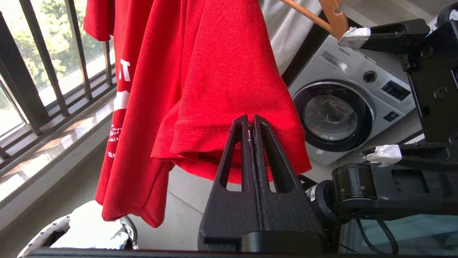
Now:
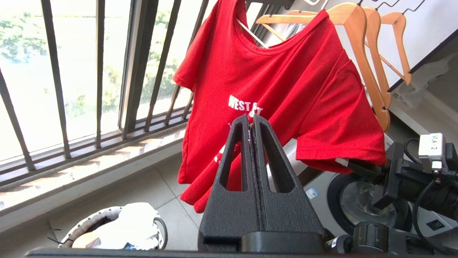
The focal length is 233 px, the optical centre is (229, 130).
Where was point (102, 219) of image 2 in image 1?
[50, 236]
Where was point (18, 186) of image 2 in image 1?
out of view
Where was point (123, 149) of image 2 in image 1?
[46, 147]
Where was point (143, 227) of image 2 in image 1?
[104, 227]
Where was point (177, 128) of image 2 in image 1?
[107, 98]
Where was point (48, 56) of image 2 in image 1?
out of view
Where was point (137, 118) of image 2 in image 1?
[45, 104]
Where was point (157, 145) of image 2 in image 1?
[91, 125]
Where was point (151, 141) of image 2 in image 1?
[80, 124]
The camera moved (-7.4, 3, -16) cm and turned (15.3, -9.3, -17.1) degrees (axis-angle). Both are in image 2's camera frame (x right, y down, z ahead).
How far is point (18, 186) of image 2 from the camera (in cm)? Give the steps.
Same point in image 1: out of view, so can't triangulate
Estimated depth ≈ 87.2 cm
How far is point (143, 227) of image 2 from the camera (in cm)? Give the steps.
Same point in image 1: (104, 227)
Lens distortion: small
Corrected for the turn = (104, 227) rotated by (-15.3, 9.3, 17.1) degrees = (103, 257)
Parallax in x = 103 - 143 = -40 px
Pixels from centre = 103 - 229 = -126 px
Depth = (focal length · move right - pixels from centre · move ahead) / parallax = (233 · (-7.4) - (-126) · (-16)) / (-40) = (-1724.2 - 2016) / (-40) = -3740.2 / (-40) = 93.5 cm
